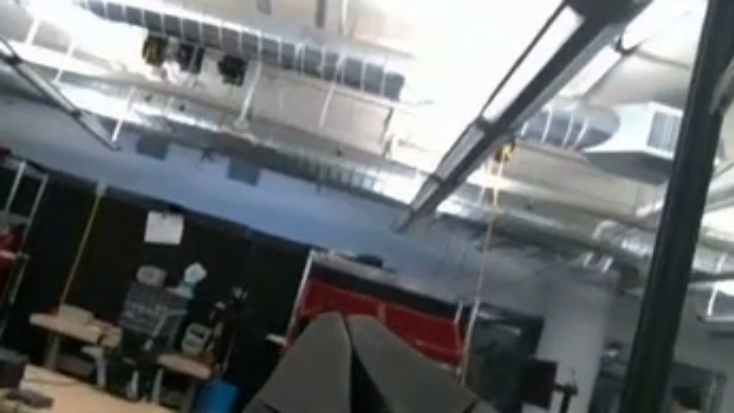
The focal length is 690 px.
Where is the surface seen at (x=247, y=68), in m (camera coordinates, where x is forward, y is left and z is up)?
(4.932, 0.876, 0.993)

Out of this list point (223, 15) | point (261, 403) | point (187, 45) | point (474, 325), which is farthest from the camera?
point (474, 325)

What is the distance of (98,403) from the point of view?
8.001 feet

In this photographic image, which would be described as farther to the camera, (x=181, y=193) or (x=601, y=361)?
(x=181, y=193)

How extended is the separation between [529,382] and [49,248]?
12.148ft

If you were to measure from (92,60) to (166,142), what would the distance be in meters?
0.871

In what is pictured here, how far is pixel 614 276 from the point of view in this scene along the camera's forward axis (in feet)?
17.522

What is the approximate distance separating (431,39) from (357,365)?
4.076m

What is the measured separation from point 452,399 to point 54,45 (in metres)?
5.600

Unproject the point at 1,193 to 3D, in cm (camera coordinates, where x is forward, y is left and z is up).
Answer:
(517.1, 291.9, 10.6)

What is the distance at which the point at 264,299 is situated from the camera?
16.977ft

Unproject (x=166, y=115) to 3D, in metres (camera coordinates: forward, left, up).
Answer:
(5.144, 1.541, 0.698)

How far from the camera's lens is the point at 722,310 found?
540.8 cm

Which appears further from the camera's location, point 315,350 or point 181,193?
point 181,193

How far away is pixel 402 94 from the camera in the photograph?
445.6 cm

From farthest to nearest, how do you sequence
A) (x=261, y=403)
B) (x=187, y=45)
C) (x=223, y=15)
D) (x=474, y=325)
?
(x=474, y=325), (x=187, y=45), (x=223, y=15), (x=261, y=403)

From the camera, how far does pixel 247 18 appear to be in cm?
427.3

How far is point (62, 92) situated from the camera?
5.205 metres

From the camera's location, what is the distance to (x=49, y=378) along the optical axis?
103.54 inches

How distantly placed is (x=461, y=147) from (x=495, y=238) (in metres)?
1.161

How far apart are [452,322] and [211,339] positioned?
1.811m

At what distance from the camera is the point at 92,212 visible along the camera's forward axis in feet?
17.332

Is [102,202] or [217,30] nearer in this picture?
[217,30]
